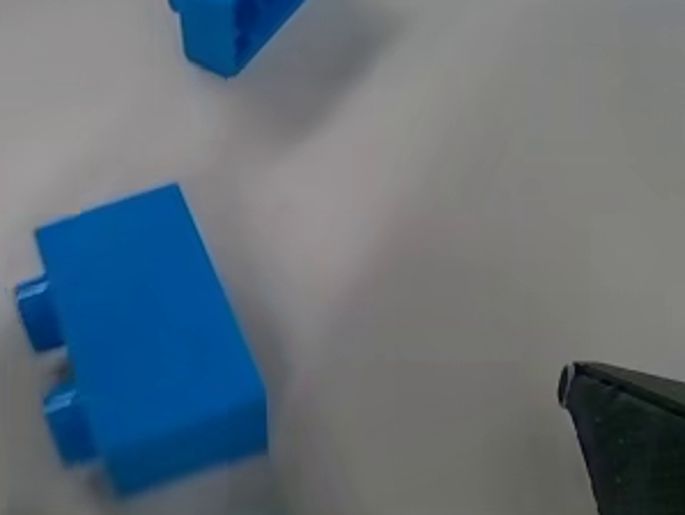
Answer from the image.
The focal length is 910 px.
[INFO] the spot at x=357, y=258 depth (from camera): 0.13 meters
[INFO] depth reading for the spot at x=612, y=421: 0.09 meters
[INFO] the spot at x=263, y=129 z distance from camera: 0.14 meters
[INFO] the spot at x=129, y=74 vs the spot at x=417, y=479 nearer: the spot at x=417, y=479
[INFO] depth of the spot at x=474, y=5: 0.16 meters
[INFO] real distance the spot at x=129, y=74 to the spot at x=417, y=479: 0.08 meters
